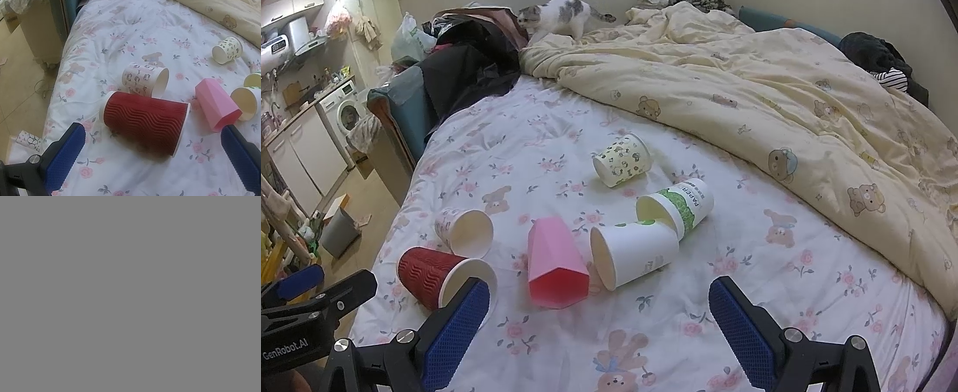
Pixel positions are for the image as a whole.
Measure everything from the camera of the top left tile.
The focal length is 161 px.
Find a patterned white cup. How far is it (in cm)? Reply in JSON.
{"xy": [145, 81], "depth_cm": 28.0}
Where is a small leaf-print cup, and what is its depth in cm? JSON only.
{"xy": [227, 49], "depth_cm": 39.0}
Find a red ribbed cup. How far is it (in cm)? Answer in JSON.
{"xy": [145, 124], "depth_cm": 21.6}
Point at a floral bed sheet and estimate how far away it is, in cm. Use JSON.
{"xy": [141, 193], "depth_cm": 19.7}
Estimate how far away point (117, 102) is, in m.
0.24
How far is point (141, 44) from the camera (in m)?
0.43
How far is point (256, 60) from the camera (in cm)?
42.2
